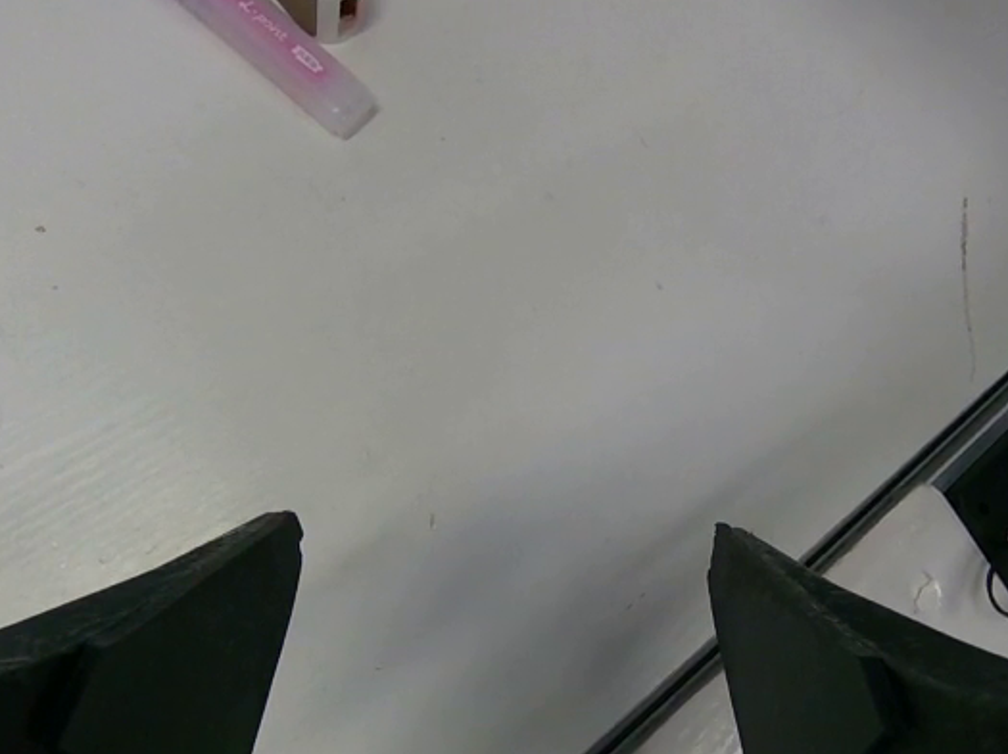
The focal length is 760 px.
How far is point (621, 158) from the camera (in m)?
0.342
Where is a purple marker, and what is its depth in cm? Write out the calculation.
Pixel: (237, 14)
Edge pixels: (256, 68), (295, 23)
Span in the image = √((295 − 256)² + (68 − 23)²) = 60 px
Actual span ≈ 2.3 cm
Distance from the camera = focal length × actual span / span in the image = 760 × 2.3 / 60 = 29.1 cm
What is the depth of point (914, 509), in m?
0.351
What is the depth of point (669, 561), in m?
0.317
